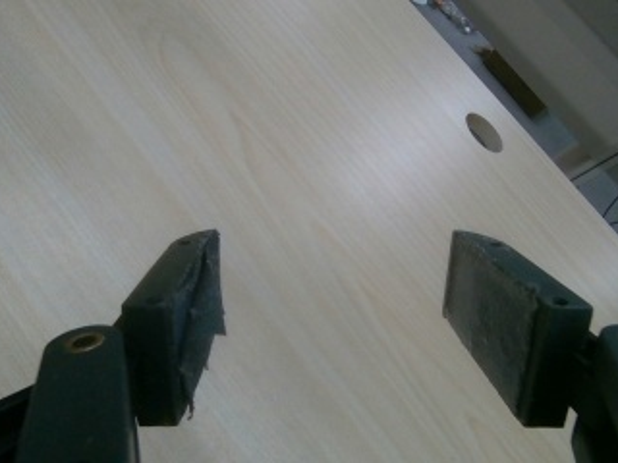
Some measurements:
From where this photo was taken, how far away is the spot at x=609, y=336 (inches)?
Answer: 2.7 in
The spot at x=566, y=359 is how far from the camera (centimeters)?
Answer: 7.2 cm
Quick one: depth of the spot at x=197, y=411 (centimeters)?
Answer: 17.3 cm
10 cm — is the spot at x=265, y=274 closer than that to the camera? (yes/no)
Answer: no
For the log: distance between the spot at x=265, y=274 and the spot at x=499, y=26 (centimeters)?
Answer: 88.2 cm
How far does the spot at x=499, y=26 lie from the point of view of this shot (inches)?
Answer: 34.0 in
